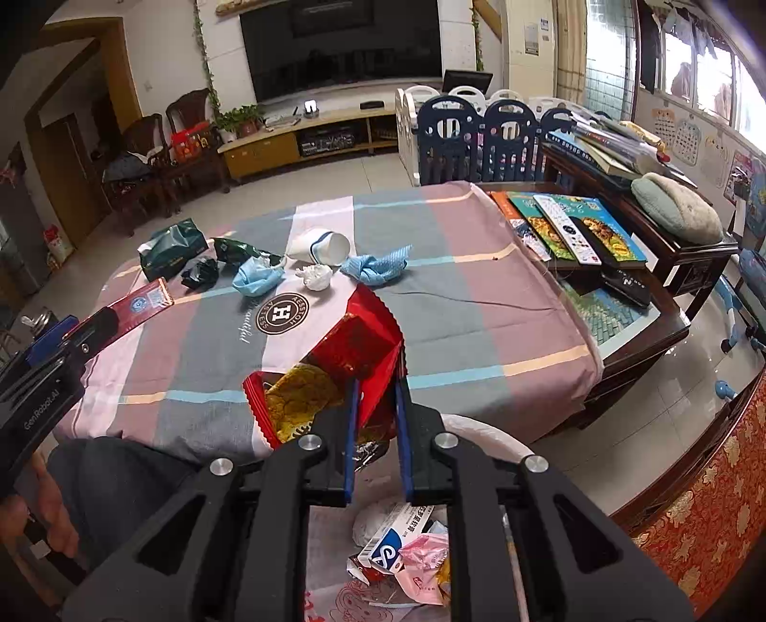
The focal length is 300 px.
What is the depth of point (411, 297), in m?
0.405
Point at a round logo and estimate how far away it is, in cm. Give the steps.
Position in the image: (283, 314)
Edge pixels: (257, 326), (307, 300)
Apparent size = sqrt((307 - 257)**2 + (326 - 300)**2) = 56 px
Actual size ~ 8.3 cm
Distance from the camera = focal length * actual size / apparent size = 300 * 8.3 / 56 = 44.5 cm
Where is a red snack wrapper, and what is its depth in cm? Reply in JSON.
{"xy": [335, 369], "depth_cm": 11.7}
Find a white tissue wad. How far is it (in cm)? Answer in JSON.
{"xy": [314, 278], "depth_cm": 41.2}
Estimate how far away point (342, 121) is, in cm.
198.7
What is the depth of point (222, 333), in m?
0.395
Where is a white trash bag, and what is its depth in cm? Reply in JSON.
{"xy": [383, 550], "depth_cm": 26.8}
